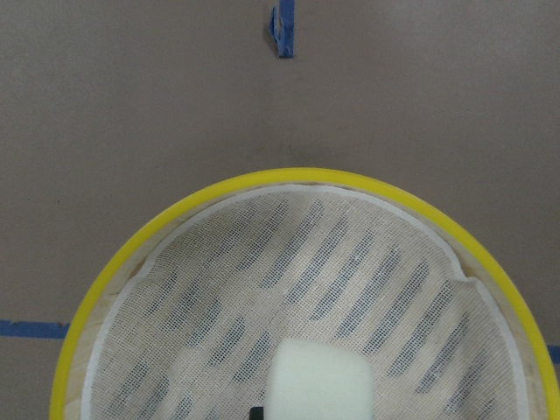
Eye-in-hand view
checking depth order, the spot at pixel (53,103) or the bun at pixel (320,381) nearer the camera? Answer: Out of the spot at pixel (53,103) and the bun at pixel (320,381), closest to the camera is the bun at pixel (320,381).
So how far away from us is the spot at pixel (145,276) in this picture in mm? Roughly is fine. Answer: The picture puts the spot at pixel (145,276) at a depth of 209 mm.
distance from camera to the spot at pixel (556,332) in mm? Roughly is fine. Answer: From the viewpoint of this photo, the spot at pixel (556,332) is 222 mm away.
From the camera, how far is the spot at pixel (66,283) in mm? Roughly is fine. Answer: From the viewpoint of this photo, the spot at pixel (66,283) is 251 mm away.
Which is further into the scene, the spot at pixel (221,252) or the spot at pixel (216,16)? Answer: Comparing the spot at pixel (221,252) with the spot at pixel (216,16), the object at greater depth is the spot at pixel (216,16).
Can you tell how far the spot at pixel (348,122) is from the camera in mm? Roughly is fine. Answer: Looking through the camera, the spot at pixel (348,122) is about 247 mm away.
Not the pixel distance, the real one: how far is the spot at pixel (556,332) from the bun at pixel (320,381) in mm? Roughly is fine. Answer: The actual distance between the spot at pixel (556,332) and the bun at pixel (320,381) is close to 173 mm.
